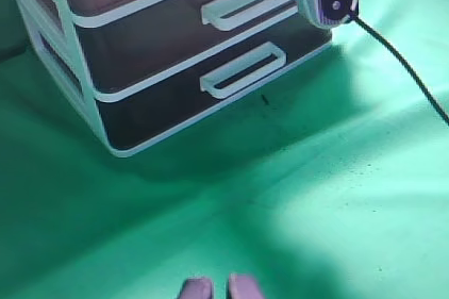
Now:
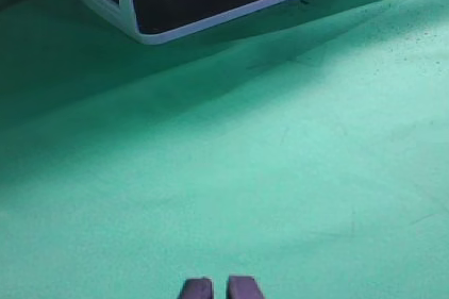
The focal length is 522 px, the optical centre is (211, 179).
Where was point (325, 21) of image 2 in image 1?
[281, 151]
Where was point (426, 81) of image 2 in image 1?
[360, 239]
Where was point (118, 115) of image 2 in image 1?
[97, 272]
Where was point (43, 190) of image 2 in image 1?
out of view
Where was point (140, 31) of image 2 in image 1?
[111, 147]
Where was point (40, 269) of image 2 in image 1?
out of view
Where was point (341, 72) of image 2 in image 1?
[291, 220]
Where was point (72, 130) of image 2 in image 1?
[58, 293]
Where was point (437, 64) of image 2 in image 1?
[373, 214]
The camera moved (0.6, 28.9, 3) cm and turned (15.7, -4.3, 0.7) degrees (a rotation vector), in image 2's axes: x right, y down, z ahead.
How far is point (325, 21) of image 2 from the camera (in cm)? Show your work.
In image 1: (281, 151)
Lens distortion: small
Corrected for the turn = (281, 151) rotated by (-15.7, 4.3, -0.7) degrees = (324, 295)
Shift in y = 295 - 21 = 274 px
Pixels from centre = 295 - 179 = 116 px
Depth = (focal length * move down - pixels from centre * move ahead) / shift = (522 * 28.9 - 116 * 3) / 274 = (15085.8 - 348) / 274 = 14737.8 / 274 = 53.8 cm
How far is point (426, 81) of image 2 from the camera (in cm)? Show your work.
In image 1: (360, 239)
Lens distortion: small
Corrected for the turn = (360, 239) rotated by (-15.7, 4.3, -0.7) degrees = (418, 394)
Shift in y = 394 - 81 = 313 px
Pixels from centre = 394 - 179 = 215 px
Depth = (focal length * move down - pixels from centre * move ahead) / shift = (522 * 28.9 - 215 * 3) / 313 = (15085.8 - 645) / 313 = 14440.8 / 313 = 46.1 cm
